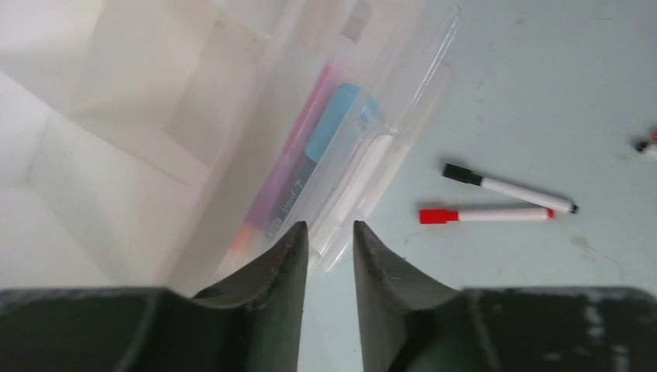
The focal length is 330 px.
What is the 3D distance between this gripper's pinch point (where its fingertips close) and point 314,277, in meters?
0.221

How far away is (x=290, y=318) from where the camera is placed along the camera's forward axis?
0.317 ft

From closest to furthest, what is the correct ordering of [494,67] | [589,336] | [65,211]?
[589,336], [65,211], [494,67]

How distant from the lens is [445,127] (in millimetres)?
302

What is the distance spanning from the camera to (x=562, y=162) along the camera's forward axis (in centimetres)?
26.4

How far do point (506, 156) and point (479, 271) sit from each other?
0.332 feet

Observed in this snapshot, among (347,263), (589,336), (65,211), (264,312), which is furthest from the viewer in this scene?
(347,263)

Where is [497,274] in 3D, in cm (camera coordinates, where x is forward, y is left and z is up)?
(28.2, -14.3, -7.5)

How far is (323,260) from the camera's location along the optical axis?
13.79 inches

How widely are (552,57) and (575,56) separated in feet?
0.051

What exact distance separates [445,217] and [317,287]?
0.154m

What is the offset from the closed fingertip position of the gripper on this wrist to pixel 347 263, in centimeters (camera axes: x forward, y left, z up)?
(19.1, -1.9, -6.0)

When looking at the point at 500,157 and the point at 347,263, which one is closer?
the point at 500,157

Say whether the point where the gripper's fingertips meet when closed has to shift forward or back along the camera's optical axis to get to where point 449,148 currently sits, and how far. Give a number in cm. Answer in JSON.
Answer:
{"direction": "forward", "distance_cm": 15.1}

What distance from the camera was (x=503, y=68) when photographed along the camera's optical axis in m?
0.283

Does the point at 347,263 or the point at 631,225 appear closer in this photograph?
the point at 631,225

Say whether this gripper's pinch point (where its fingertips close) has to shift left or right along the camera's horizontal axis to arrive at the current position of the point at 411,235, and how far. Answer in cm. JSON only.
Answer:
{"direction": "right", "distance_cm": 7.9}

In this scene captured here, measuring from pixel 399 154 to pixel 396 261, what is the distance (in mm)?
235

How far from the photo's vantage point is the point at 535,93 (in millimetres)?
273

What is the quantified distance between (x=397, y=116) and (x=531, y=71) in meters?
0.115

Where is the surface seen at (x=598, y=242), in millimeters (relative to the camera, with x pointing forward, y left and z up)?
(253, -206, -42)

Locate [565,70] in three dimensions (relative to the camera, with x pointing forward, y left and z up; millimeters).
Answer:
(264, -188, 94)

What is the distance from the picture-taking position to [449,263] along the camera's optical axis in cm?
29.9

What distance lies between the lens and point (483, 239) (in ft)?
0.944

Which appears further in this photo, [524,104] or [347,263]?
[347,263]

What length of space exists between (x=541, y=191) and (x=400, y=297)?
0.259 m

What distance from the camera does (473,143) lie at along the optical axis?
29.2 centimetres
